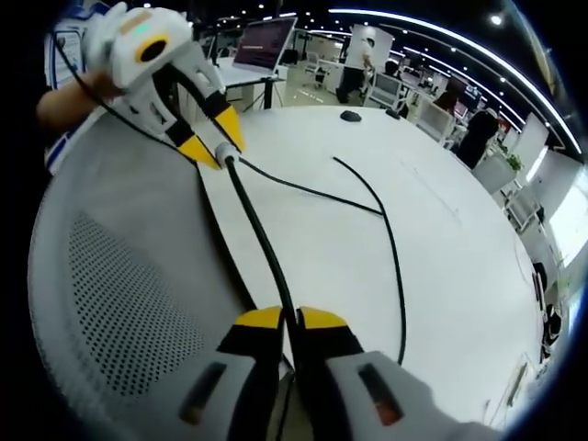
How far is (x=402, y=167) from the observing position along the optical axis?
51.7 centimetres

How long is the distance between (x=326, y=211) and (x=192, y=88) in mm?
293

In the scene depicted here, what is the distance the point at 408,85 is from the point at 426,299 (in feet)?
11.04

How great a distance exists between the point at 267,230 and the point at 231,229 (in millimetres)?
61

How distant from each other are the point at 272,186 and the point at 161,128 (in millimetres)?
264

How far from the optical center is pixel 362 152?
525mm

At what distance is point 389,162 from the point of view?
0.52 meters

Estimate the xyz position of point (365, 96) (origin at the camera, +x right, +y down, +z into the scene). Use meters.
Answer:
(1.362, -2.419, 2.964)

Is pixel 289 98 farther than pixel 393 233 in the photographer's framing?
Yes

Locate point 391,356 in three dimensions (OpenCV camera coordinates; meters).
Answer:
(0.142, 0.193, 0.206)

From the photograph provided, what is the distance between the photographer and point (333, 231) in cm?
33.0

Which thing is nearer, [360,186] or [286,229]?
[286,229]

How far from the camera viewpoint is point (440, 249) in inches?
13.33

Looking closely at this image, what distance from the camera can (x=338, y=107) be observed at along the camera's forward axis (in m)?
0.78

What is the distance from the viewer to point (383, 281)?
0.923 ft

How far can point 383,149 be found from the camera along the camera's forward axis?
56.9 cm

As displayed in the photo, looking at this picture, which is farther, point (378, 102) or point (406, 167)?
point (378, 102)

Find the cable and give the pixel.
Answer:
(259,234)
